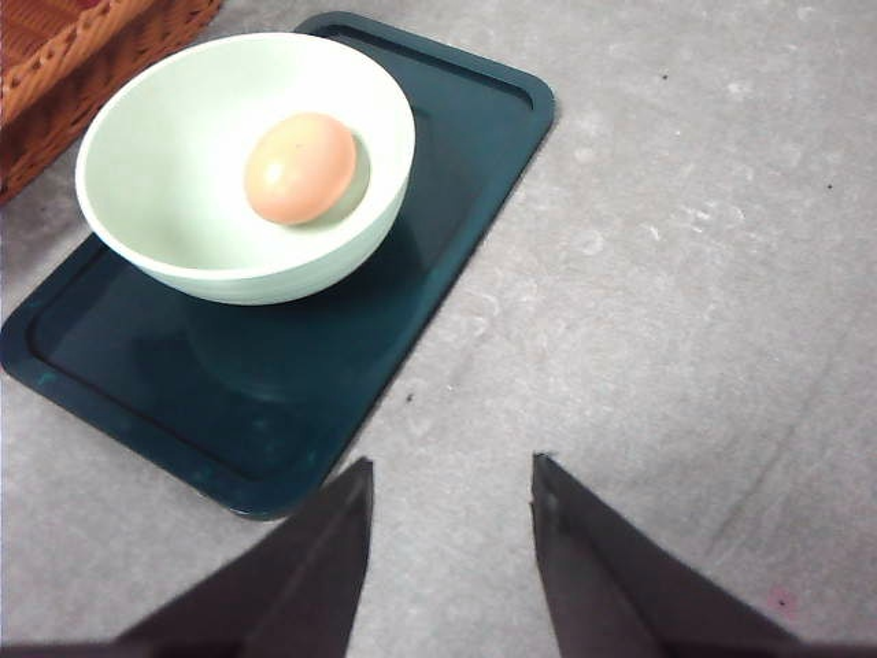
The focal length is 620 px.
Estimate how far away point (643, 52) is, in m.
0.36
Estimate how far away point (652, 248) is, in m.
0.30
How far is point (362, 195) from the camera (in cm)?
28.6
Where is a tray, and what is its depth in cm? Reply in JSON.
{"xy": [454, 151], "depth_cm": 32.2}
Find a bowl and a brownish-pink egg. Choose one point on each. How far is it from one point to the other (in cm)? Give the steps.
Bowl: at (178, 235), depth ≈ 27.0 cm
Brownish-pink egg: at (300, 167), depth ≈ 26.6 cm
Gap across the image ≈ 6.1 cm
Depth gap = 27.0 - 26.6 = 0.4 cm
Straight-line distance = √(gap across the image² + depth gap²) = √(6.1² + 0.4²) = 6.1 cm
